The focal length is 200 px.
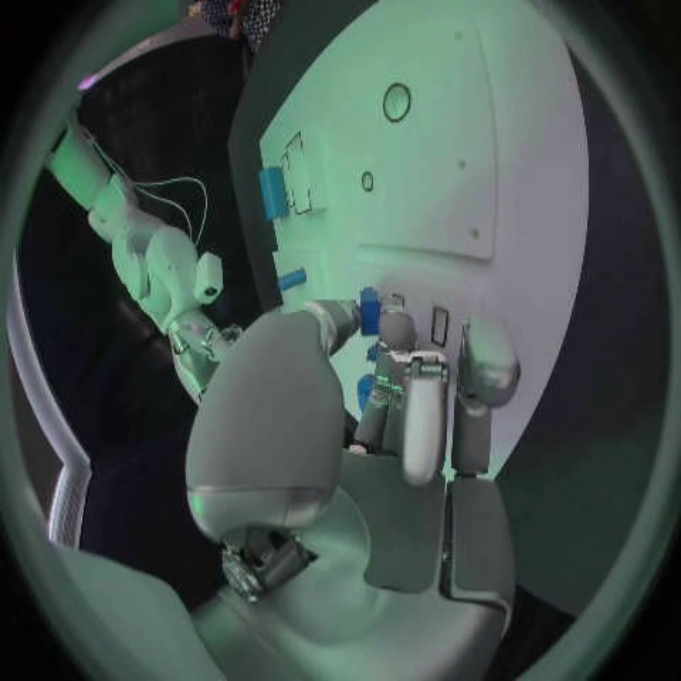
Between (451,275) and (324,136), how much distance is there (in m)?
0.154

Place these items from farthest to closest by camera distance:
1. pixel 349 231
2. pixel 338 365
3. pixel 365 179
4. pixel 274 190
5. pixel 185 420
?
1. pixel 185 420
2. pixel 338 365
3. pixel 274 190
4. pixel 349 231
5. pixel 365 179

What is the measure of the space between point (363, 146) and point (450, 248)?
9.0 centimetres

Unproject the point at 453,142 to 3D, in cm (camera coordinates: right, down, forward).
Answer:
(6.0, -8.6, 7.3)

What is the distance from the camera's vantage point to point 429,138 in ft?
0.267

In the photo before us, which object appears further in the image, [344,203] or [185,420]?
[185,420]

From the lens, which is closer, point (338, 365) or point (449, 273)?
point (449, 273)

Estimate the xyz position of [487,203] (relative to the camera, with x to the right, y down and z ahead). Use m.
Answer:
(0.075, -0.057, 0.073)

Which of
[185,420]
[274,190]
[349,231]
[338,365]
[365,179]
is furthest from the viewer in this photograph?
[185,420]

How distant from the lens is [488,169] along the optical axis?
66 mm

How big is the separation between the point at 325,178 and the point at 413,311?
0.135 m

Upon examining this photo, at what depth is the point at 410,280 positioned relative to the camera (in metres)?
0.134

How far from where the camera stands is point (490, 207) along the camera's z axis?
0.073m

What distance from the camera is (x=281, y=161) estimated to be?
20.9cm

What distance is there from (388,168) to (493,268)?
0.086m

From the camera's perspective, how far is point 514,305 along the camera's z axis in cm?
8.3

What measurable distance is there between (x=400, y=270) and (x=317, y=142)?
0.132 metres

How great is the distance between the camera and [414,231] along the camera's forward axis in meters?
0.114

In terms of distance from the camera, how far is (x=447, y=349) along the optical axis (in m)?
0.125

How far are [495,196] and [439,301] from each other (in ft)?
0.215

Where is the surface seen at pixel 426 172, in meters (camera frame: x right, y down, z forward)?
(0.049, -0.080, 0.092)

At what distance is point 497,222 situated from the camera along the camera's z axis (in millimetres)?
77
